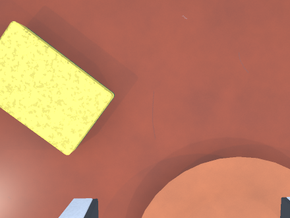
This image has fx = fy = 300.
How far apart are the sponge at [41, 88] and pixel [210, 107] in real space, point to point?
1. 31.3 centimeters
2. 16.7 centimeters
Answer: 2.
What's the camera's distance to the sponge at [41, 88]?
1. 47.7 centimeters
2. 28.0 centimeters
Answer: 2.
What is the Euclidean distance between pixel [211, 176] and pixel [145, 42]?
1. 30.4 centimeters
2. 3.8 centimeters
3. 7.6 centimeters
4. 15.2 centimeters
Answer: 4.
